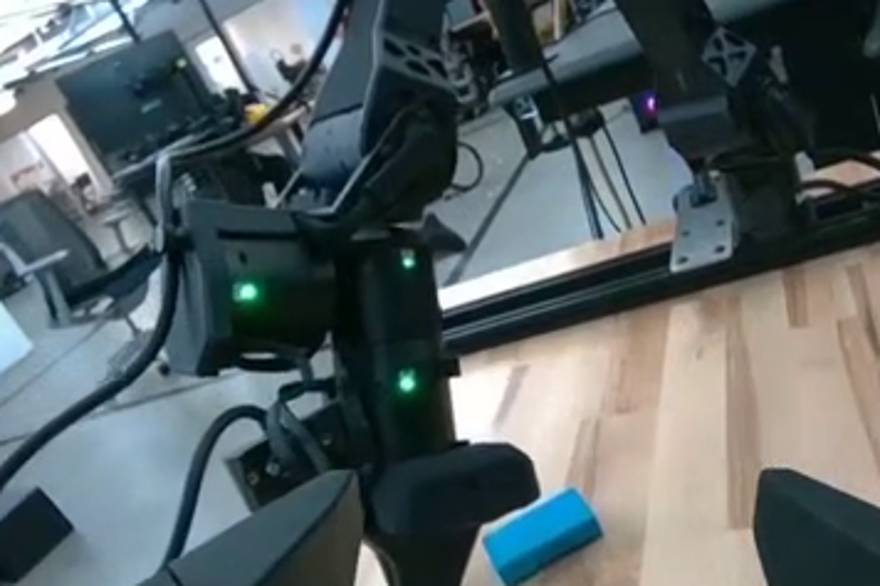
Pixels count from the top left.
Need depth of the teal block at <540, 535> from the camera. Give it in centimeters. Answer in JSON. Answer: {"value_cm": 44.0}
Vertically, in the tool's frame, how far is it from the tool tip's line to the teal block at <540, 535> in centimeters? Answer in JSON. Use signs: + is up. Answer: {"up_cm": -18.6}
